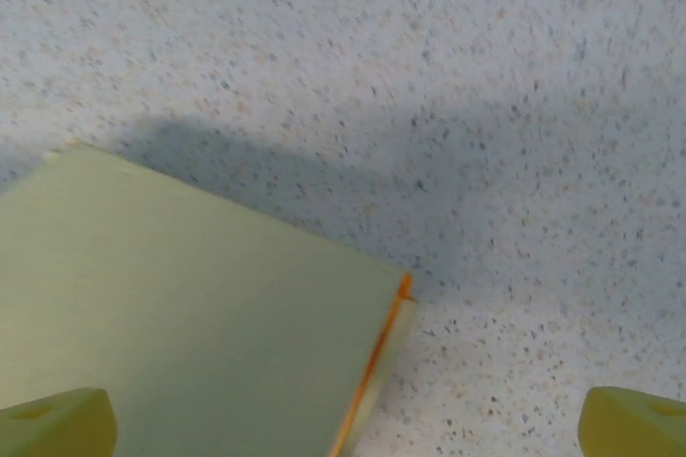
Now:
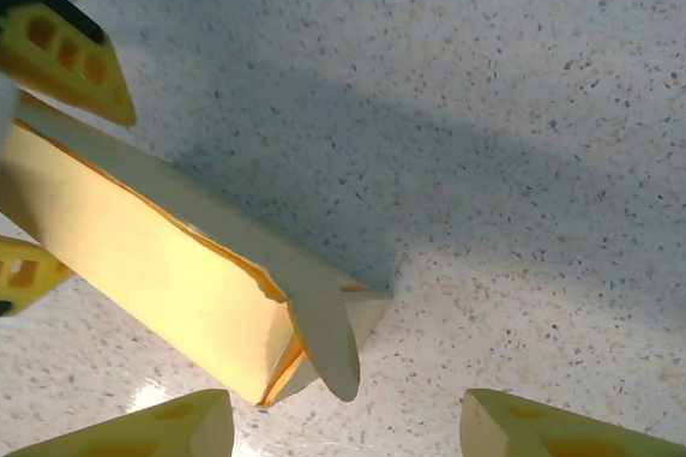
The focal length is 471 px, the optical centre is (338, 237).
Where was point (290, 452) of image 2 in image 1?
out of view
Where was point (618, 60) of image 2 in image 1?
[459, 105]
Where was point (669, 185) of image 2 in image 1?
[549, 215]
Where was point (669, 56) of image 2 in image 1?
[503, 91]
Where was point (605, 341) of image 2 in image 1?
[547, 397]
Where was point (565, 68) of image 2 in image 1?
[412, 126]
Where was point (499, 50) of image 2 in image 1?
[342, 123]
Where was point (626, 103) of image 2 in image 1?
[481, 145]
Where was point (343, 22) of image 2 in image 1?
[168, 132]
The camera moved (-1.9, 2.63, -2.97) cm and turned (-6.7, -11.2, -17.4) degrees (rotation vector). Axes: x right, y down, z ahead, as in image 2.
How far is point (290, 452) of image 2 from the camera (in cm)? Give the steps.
Same point in image 1: out of view, so can't triangulate
Estimated depth ≈ 24.2 cm
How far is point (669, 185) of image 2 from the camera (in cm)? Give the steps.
Same point in image 1: (549, 215)
Lens distortion: small
Corrected for the turn = (549, 215) rotated by (6.7, 11.2, 17.4) degrees = (677, 242)
Disparity in y = 242 - 185 = 57 px
Pixels from centre = 242 - 237 = 5 px
Depth = (focal length * move down - pixels from centre * move ahead) / disparity = (471 * 2.63 - 5 * (-2.97)) / 57 = (1238.73 - (-14.85)) / 57 = 1253.58 / 57 = 22.0 cm
